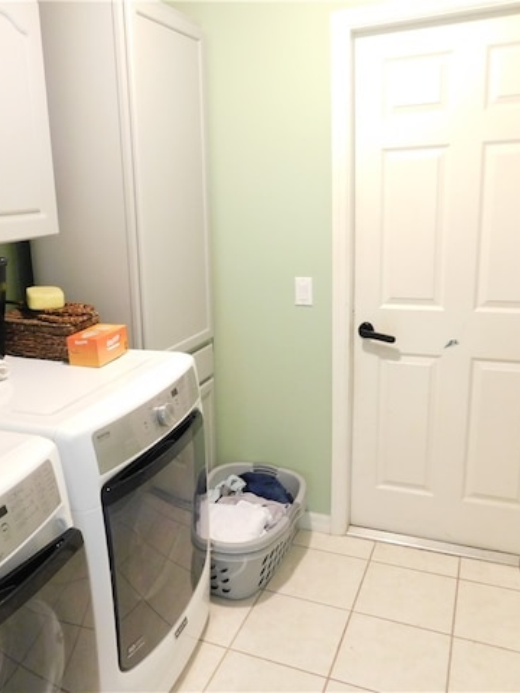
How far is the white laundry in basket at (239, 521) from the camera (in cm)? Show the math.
Endpoints: (199, 520), (269, 520)
Actual size ≈ 25.5 cm
Size in the image = 269 - 199 = 70 px
Focal length ≈ 600 px
Distance = focal length × actual size / size in the image = 600 × 25.5 / 70 = 218.6 cm
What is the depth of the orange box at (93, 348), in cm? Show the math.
Endpoints: (66, 345), (128, 345)
Actual size ≈ 17.8 cm
Size in the image = 128 - 66 = 62 px
Distance = focal length × actual size / size in the image = 600 × 17.8 / 62 = 172.3 cm
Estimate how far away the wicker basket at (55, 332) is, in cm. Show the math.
Endpoints: (4, 321), (99, 321)
Actual size ≈ 29.2 cm
Size in the image = 99 - 4 = 95 px
Distance = focal length × actual size / size in the image = 600 × 29.2 / 95 = 184.4 cm
